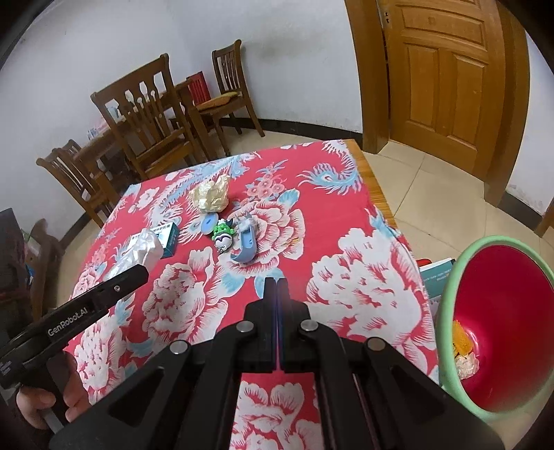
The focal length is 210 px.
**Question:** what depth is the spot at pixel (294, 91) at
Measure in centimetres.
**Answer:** 133.0 centimetres

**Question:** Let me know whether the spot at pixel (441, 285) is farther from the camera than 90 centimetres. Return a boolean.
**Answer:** false

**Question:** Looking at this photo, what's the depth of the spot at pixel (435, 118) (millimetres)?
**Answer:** 917 millimetres

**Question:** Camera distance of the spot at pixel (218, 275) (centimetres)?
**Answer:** 22.7 centimetres

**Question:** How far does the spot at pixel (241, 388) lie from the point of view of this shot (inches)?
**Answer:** 5.6 inches

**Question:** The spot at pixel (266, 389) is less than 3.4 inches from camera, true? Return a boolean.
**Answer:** false

